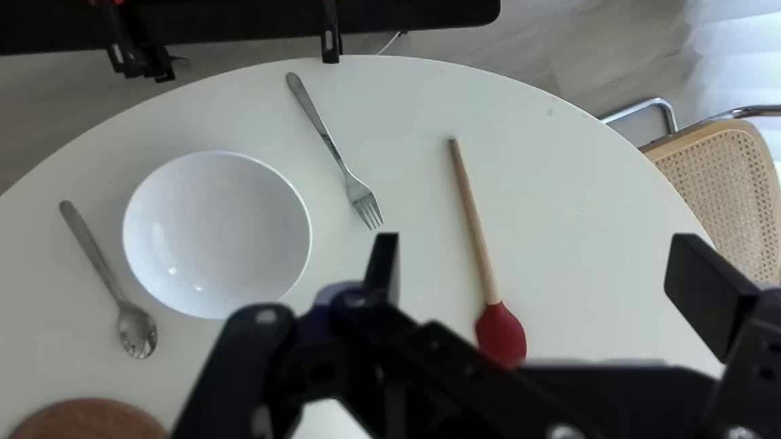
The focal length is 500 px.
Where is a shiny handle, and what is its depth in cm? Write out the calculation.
Location: (70, 214)
Opposite edges: (62, 200), (124, 304)
Apparent size = √((124 − 62)² + (304 − 200)²) = 121 px
True size ≈ 12.7 cm
Depth = focal length × true size ÷ apparent size = 500 × 12.7 ÷ 121 = 52.5 cm
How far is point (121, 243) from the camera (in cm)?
53.9
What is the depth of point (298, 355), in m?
0.11
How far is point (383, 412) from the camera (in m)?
0.10
